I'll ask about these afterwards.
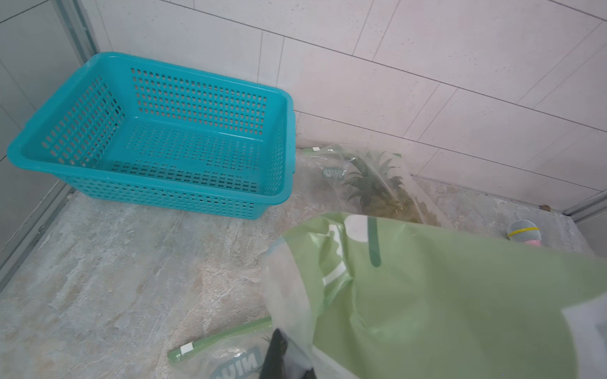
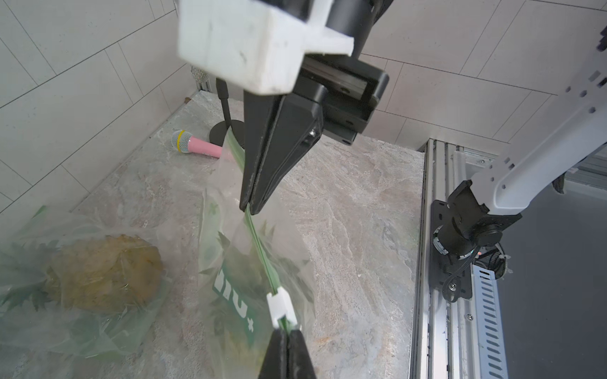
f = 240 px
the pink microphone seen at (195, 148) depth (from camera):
568 millimeters
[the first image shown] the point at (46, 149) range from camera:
292 millimeters
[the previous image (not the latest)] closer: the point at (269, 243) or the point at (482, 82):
the point at (269, 243)
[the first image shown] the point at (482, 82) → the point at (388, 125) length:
164 millimeters
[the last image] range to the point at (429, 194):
573 millimeters
